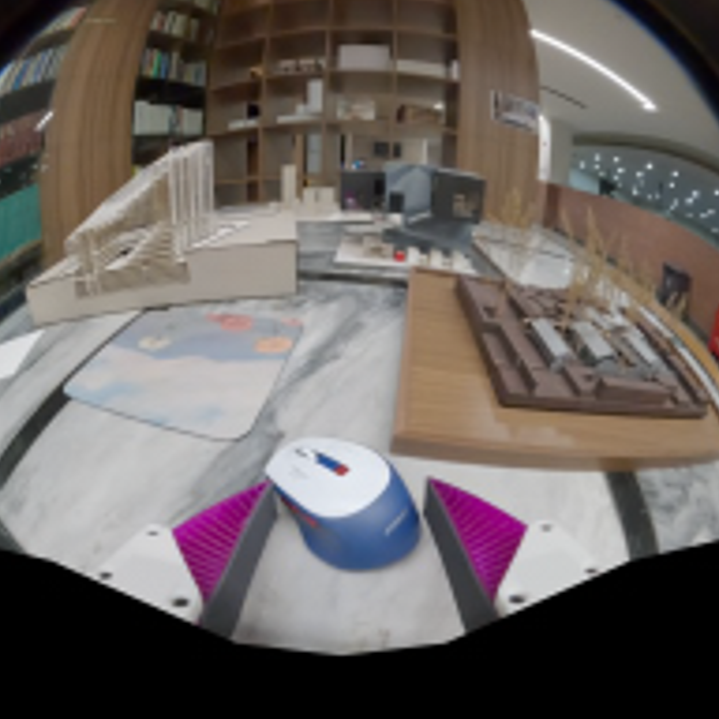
How far is the surface at column 582, row 215 located from the surface at column 204, row 383? [centimeters] 682.5 cm
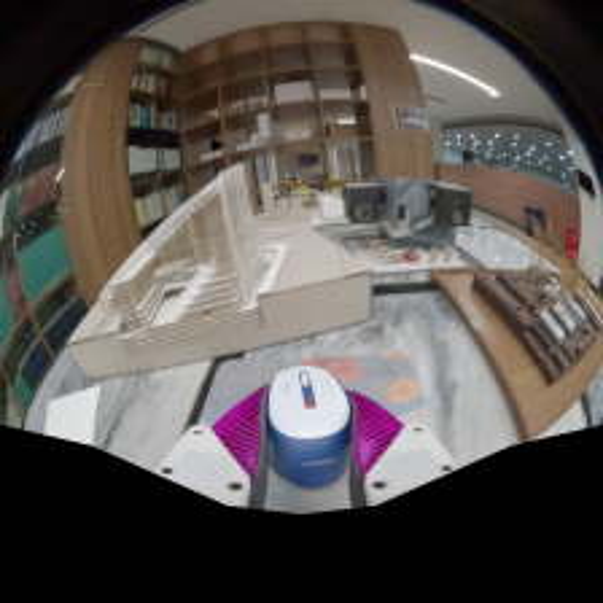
How far is the surface at column 238, row 133 located from the surface at column 329, row 415? [centimeters] 330.1 cm
